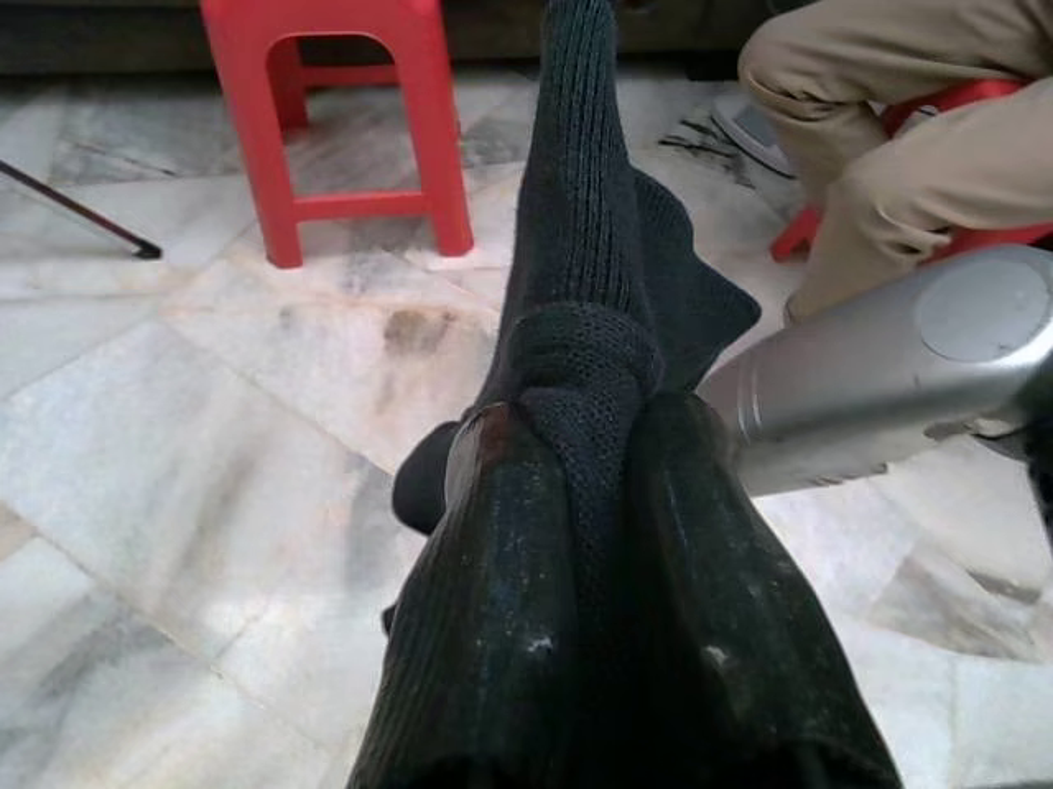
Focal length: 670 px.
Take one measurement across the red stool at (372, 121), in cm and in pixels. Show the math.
True size ≈ 29.5 cm
Endpoints: (241, 139), (455, 111)
Size in pixels = √((455 - 241)² + (139 - 111)²) = 216 px
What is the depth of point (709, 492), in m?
0.068
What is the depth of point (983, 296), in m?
0.273
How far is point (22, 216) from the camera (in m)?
1.090
